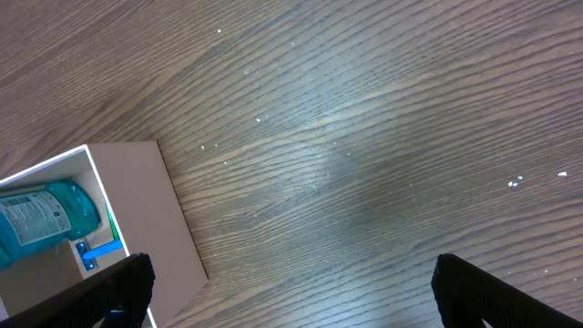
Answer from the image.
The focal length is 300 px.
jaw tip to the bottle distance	14.4 inches
